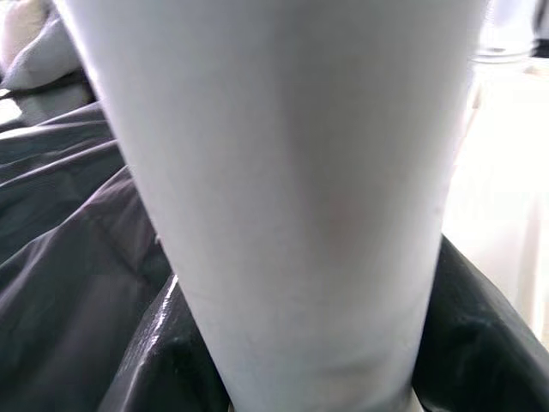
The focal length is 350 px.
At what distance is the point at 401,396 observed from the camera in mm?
62

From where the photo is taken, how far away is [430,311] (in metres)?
0.059

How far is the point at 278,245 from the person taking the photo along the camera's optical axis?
0.054 m

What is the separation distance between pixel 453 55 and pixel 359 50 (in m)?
0.014

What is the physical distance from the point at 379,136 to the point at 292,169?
0.013 m

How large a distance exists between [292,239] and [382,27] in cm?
3.1

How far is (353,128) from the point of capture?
0.152 ft

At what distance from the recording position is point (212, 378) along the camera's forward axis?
6.0 centimetres

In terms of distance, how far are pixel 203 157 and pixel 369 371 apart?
0.043 m

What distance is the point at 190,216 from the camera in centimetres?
5.5

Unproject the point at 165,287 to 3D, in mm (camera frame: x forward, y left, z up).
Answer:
(69, 22, -17)

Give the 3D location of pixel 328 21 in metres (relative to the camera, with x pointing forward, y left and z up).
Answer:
(0.040, -0.006, 0.021)

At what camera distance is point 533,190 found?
0.178 metres

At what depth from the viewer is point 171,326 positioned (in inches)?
2.33

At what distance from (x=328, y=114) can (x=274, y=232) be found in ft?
0.062

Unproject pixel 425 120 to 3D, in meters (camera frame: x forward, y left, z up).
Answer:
(0.049, -0.021, 0.011)

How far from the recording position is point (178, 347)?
0.057 m
